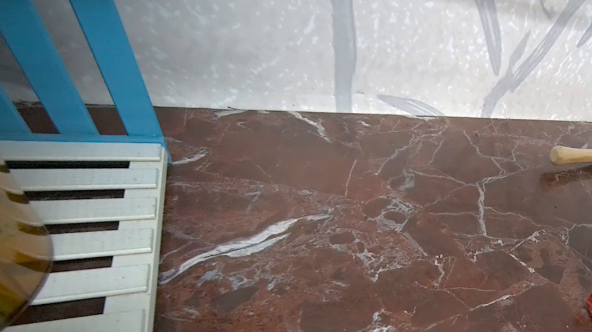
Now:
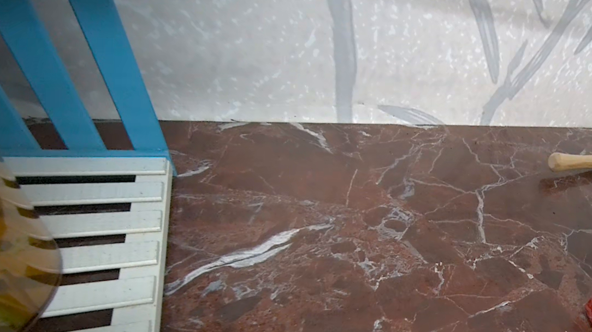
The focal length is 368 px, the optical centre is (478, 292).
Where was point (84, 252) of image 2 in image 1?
[76, 239]
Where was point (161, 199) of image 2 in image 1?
[156, 186]
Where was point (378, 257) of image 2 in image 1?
[377, 248]
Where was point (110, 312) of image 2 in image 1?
[102, 300]
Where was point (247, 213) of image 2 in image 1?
[244, 202]
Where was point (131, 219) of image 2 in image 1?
[125, 206]
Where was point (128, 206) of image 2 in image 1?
[121, 192]
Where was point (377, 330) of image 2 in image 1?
[376, 322]
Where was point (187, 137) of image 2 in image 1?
[183, 123]
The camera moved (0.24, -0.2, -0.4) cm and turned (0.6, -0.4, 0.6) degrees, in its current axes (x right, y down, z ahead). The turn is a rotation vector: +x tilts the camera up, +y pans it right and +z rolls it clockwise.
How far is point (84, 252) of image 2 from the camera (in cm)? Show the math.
Match in image 1: (76, 239)
Lens distortion: small
Without the rotation = (76, 239) rotated by (-0.6, 0.4, -0.6) degrees = (82, 247)
Disparity in y = 247 - 252 = -5 px, too small to triangulate
Depth ≈ 22.6 cm
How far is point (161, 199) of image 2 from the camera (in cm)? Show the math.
Match in image 1: (156, 186)
Lens distortion: small, but non-square pixels can throw off triangulation
Depth ≈ 26.9 cm
